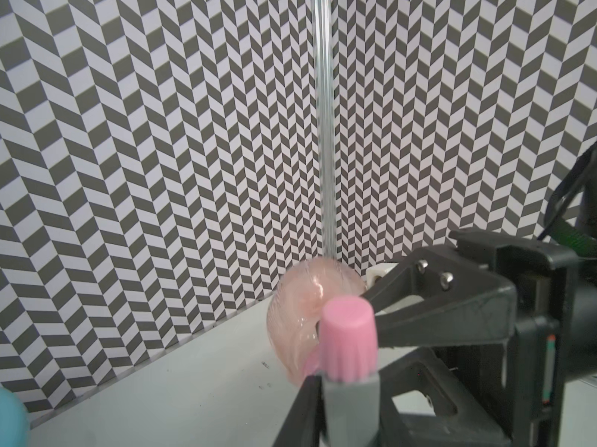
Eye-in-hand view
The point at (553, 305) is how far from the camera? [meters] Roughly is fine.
about 0.09 meters
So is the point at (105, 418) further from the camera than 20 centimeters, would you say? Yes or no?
yes
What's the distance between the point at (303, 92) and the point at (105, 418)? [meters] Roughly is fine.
about 0.68 meters
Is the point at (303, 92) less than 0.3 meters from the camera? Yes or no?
no
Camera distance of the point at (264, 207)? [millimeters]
about 626 millimeters
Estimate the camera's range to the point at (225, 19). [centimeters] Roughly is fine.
about 48 centimeters
